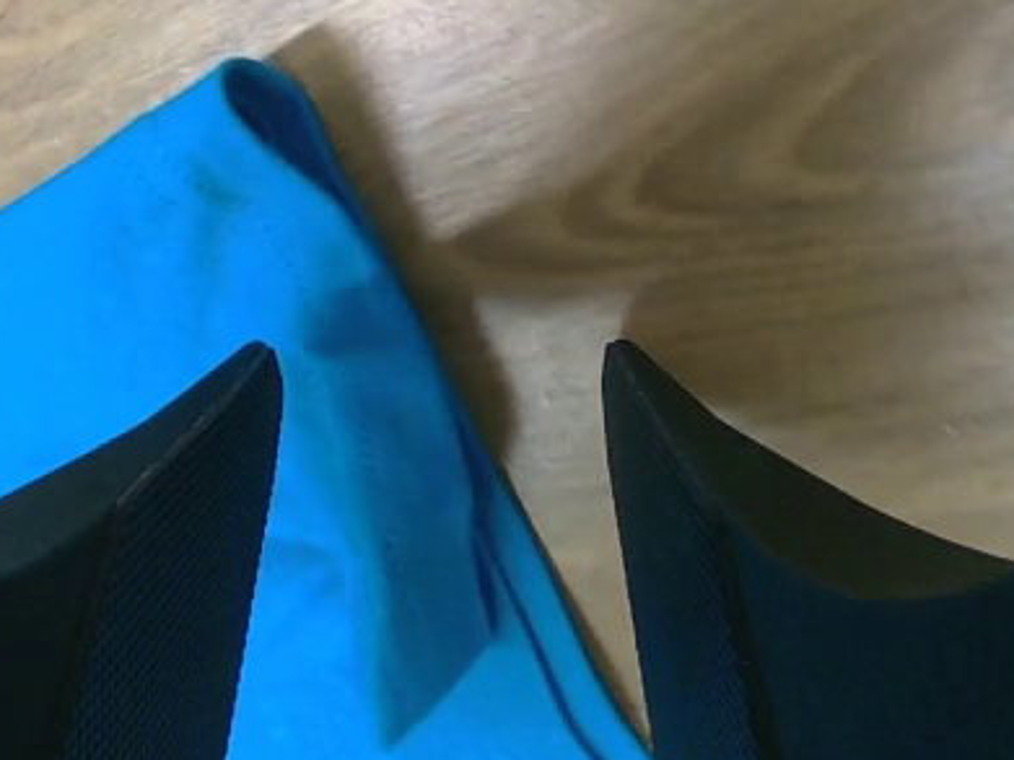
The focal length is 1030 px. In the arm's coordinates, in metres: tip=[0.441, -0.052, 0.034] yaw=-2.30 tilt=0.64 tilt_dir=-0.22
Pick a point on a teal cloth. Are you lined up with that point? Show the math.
Teal cloth: at (426, 704)
Spot straight below the gripper: (469, 332)
Offset right in the image ≈ -0.008 m
Offset up in the image ≈ -0.073 m
Image right, in the arm's axes = (cos(yaw), sin(yaw)) = (cos(-2.30), sin(-2.30)) = (-0.666, -0.746)
Image up, in the arm's axes = (-sin(yaw), cos(yaw)) = (0.746, -0.666)
Move = offset right * image right + offset up * image up = -0.008 * (-0.666, -0.746) + (-0.073) * (0.746, -0.666) = (-0.049, 0.055) m
Goal = tip + move = (0.441, -0.052) + (-0.049, 0.055) = (0.392, 0.003) m
Length of the move = sqrt((-0.049)^2 + 0.055^2) = 0.074 m
Lined up (within 0.02 m)? 0.074 >= 0.02, so no
